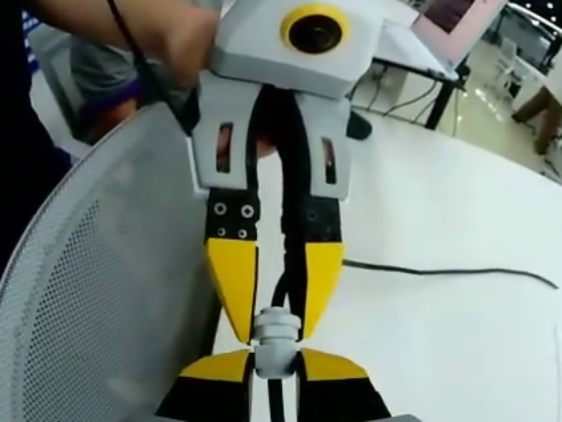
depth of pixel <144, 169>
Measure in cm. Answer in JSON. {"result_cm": 26.0}
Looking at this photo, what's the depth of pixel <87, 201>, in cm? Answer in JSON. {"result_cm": 20.4}
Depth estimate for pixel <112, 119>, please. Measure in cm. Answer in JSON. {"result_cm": 53.6}
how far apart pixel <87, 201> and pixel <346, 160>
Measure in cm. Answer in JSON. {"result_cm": 21.3}
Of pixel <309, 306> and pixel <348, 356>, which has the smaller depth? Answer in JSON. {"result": "pixel <309, 306>"}
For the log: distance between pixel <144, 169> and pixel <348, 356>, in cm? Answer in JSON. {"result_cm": 29.5}
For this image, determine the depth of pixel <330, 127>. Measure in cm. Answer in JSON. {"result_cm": 15.1}
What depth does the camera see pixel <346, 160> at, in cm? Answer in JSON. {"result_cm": 15.1}
